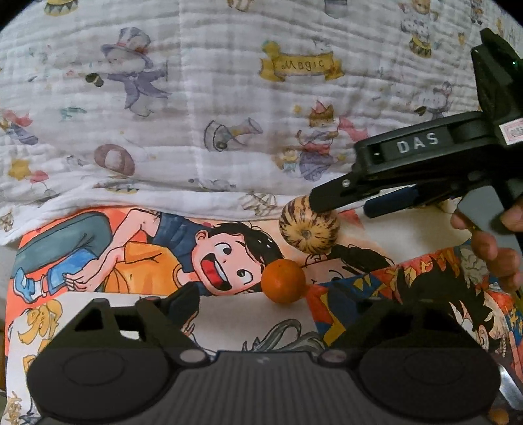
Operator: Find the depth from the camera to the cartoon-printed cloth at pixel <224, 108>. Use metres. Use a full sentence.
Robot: Looking through the camera, the cartoon-printed cloth at pixel <224, 108> is about 0.166 metres away.
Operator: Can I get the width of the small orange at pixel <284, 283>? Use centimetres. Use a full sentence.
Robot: For the small orange at pixel <284, 283>, the width is 3.3 centimetres.
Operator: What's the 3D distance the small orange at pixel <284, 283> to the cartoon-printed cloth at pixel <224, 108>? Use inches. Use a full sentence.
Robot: The small orange at pixel <284, 283> and the cartoon-printed cloth at pixel <224, 108> are 5.4 inches apart.
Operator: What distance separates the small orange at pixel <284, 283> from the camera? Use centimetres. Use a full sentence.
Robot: From the lens, the small orange at pixel <284, 283> is about 16.8 centimetres away.
